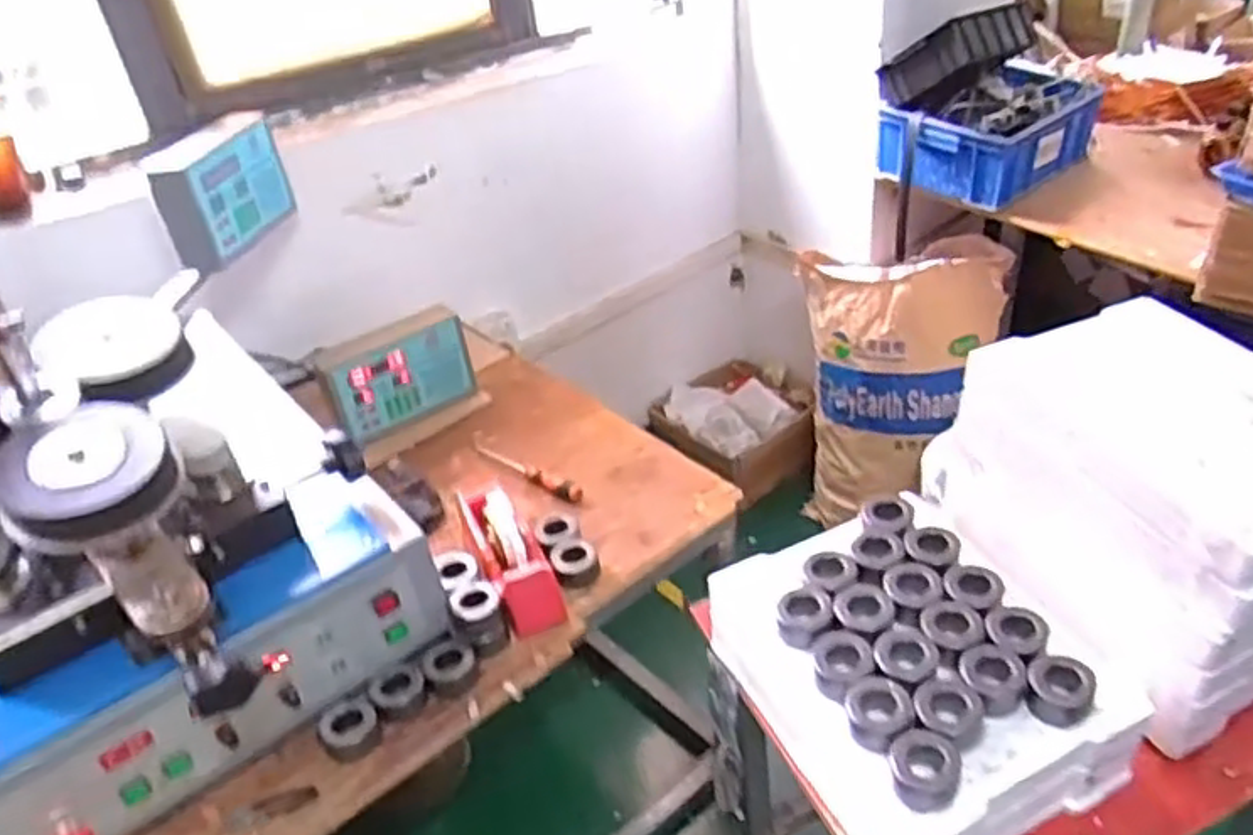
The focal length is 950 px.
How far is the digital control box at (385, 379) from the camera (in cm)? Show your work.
Edge pixels: (330, 403), (470, 352)
Physical size across the line of sight ≈ 23.5 cm
Apparent size = sqrt((470 - 330)^2 + (403 - 352)^2) = 149 px
Depth = focal length * physical size / apparent size = 950 * 23.5 / 149 = 149.8 cm
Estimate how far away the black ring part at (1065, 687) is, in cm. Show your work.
Edge pixels: (1061, 655), (1061, 728)
Physical size across the line of sight ≈ 6.9 cm
Apparent size = 728 - 655 = 73 px
Depth = focal length * physical size / apparent size = 950 * 6.9 / 73 = 89.8 cm
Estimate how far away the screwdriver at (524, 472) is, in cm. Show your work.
Edge pixels: (478, 454), (583, 498)
Physical size across the line of sight ≈ 17.0 cm
Apparent size = sqrt((583 - 478)^2 + (498 - 454)^2) = 114 px
Depth = focal length * physical size / apparent size = 950 * 17.0 / 114 = 141.7 cm
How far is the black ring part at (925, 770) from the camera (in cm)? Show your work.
Edge pixels: (920, 727), (920, 813)
Physical size across the line of sight ≈ 7.6 cm
Apparent size = 813 - 727 = 86 px
Depth = focal length * physical size / apparent size = 950 * 7.6 / 86 = 84.0 cm
